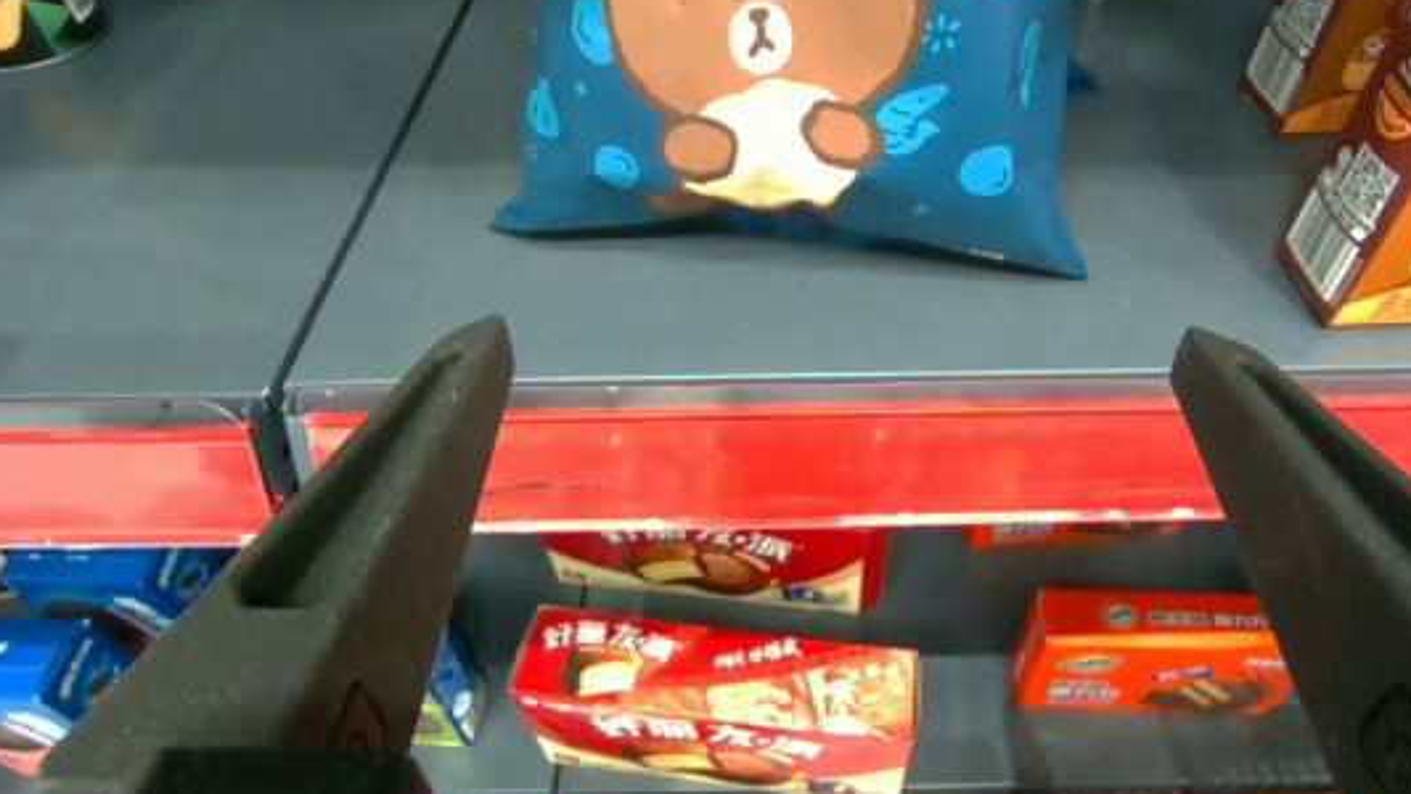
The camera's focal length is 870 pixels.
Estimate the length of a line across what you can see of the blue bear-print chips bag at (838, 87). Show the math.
Real size ≈ 16.4 cm
Opposite edges: (530, 87), (1062, 87)
Apparent size = 1062 - 530 = 532 px
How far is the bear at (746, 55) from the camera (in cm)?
25.0
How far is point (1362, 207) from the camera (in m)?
0.258
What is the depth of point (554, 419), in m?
0.266
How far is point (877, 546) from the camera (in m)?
0.611
